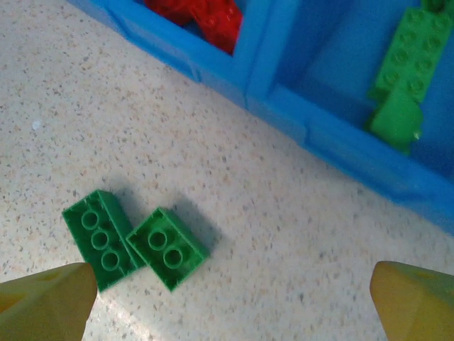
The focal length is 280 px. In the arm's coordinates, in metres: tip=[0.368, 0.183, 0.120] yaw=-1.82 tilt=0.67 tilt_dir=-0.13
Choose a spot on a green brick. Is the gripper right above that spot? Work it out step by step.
Green brick: pixel (423, 32)
Going straight down, the gripper lands at: (245, 251)
Offset right in the image ≈ 0.125 m
Offset up in the image ≈ 0.145 m
Image right, in the arm's axes = (cos(yaw), sin(yaw)) = (cos(-1.82), sin(-1.82)) = (-0.247, -0.969)
Image up, in the arm's axes = (-sin(yaw), cos(yaw)) = (0.969, -0.247)
Move = offset right · image right + offset up · image up = 0.125 · (-0.247, -0.969) + 0.145 · (0.969, -0.247) = (0.110, -0.157) m
Target = tip + move = (0.368, 0.183) + (0.110, -0.157) = (0.478, 0.026) m
Length of the move = √(0.110² + (-0.157)²) = 0.192 m
Lined up (within 0.02 m)? 0.192 ≥ 0.02, so no
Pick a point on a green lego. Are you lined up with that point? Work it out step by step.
Green lego: pixel (164, 243)
Going straight down, the gripper lands at: (245, 251)
Offset right in the image ≈ -0.052 m
Offset up in the image ≈ 0.007 m
Image right, in the arm's axes = (cos(yaw), sin(yaw)) = (cos(-1.82), sin(-1.82)) = (-0.247, -0.969)
Image up, in the arm's axes = (-sin(yaw), cos(yaw)) = (0.969, -0.247)
Move = offset right · image right + offset up · image up = -0.052 · (-0.247, -0.969) + 0.007 · (0.969, -0.247) = (0.020, 0.049) m
Target = tip + move = (0.368, 0.183) + (0.020, 0.049) = (0.388, 0.232) m
Length of the move = √(0.020² + 0.049²) = 0.053 m
Lined up (within 0.02 m)? 0.053 ≥ 0.02, so no
